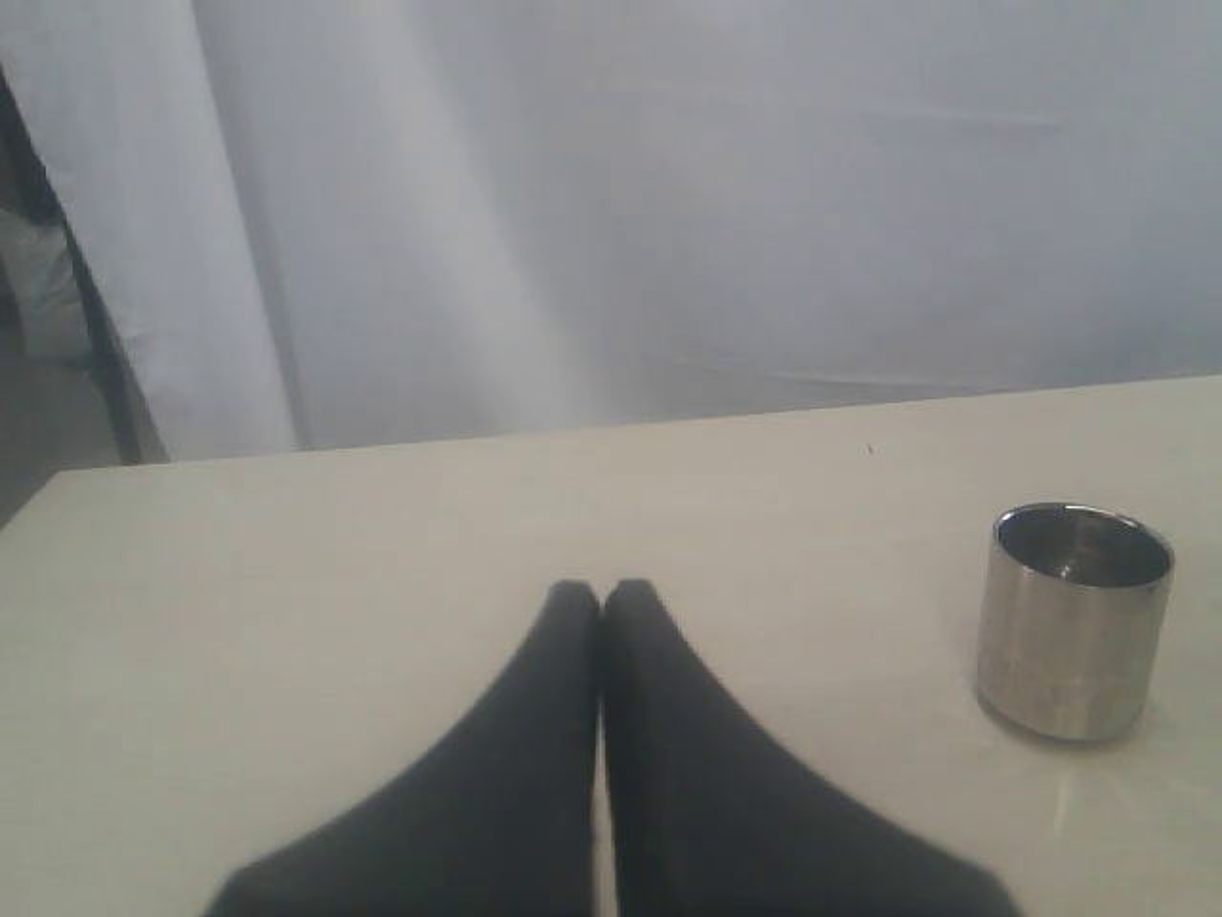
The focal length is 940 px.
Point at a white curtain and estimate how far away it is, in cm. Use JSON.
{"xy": [667, 190], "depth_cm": 82.8}
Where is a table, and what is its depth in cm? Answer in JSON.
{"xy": [382, 554], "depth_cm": 57.3}
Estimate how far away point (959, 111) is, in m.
0.825
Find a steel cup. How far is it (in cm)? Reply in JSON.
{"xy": [1075, 621], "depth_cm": 36.3}
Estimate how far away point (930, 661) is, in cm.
44.4
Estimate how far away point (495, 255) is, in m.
0.834
